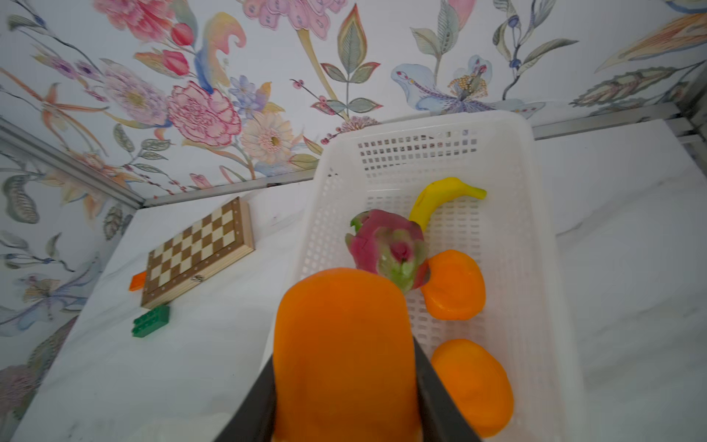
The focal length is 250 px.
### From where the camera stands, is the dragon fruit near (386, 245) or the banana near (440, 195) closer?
the dragon fruit

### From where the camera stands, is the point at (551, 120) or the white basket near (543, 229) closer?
the white basket near (543, 229)

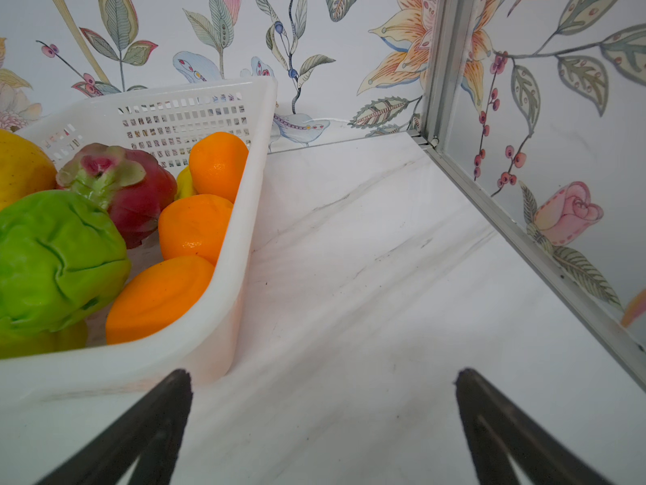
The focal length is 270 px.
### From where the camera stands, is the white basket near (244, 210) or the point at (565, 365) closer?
the white basket near (244, 210)

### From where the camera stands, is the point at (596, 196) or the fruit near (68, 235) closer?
the fruit near (68, 235)

